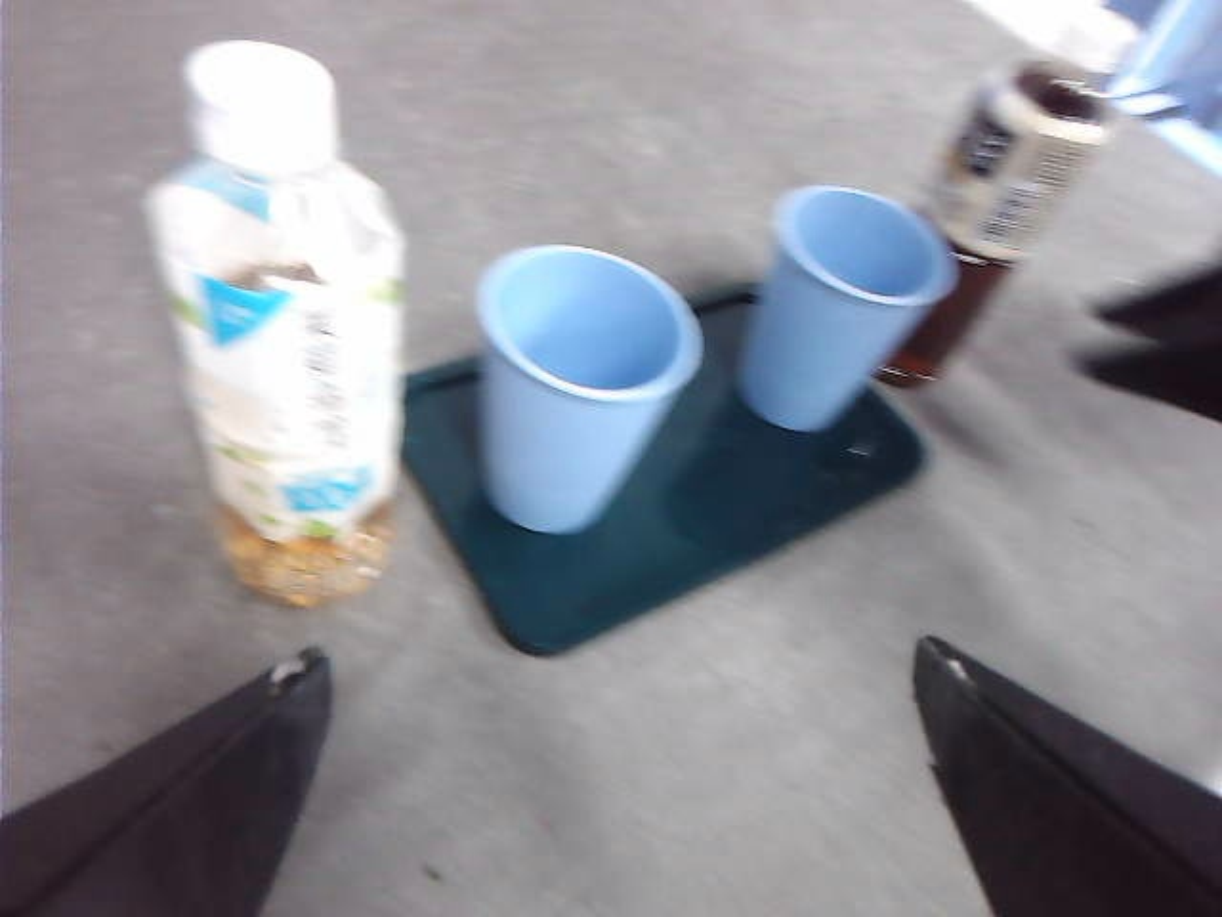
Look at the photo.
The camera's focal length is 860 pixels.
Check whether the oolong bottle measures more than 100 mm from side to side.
No.

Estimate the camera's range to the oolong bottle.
232 mm.

